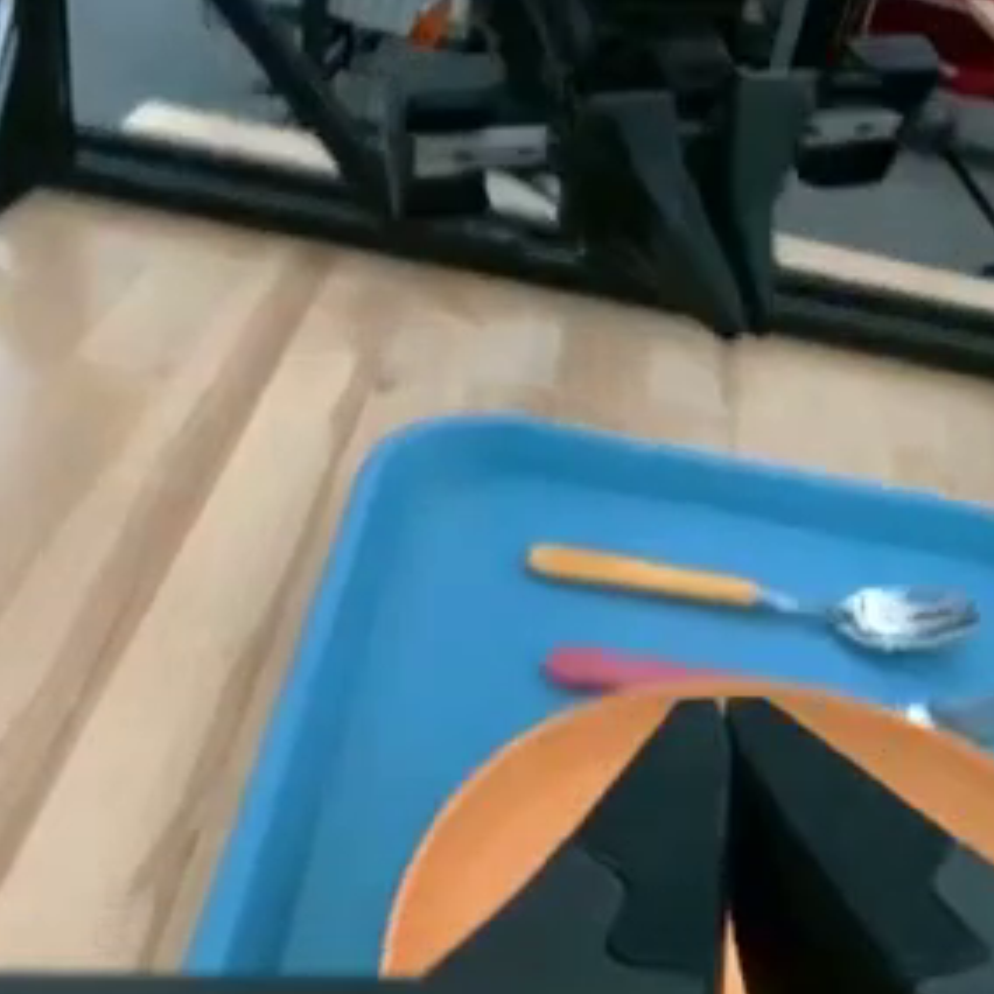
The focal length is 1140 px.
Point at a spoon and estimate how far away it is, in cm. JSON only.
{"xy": [894, 617], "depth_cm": 46.5}
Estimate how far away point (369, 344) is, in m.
0.579
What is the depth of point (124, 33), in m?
3.012
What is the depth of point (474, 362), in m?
0.589
